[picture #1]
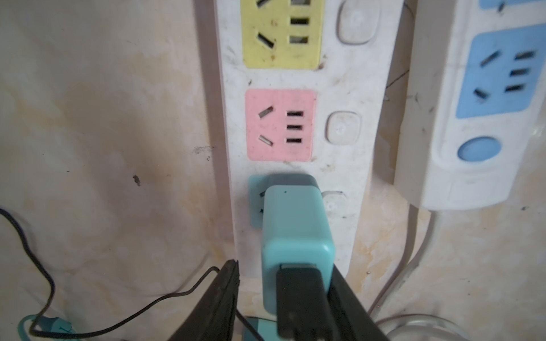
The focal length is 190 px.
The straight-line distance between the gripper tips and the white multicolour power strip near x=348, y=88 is 9.0 centimetres.
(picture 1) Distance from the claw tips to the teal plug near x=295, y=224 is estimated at 3.8 centimetres.
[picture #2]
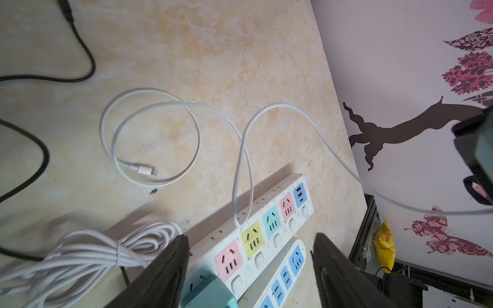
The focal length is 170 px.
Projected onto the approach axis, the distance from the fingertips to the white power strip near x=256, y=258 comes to 8.7 centimetres.
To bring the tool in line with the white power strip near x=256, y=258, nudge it right.
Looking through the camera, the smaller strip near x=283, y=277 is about 27.1 centimetres away.
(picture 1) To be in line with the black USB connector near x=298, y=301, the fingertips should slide 0.7 centimetres to the right.
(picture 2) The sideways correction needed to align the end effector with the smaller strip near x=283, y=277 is 5.5 centimetres to the right.
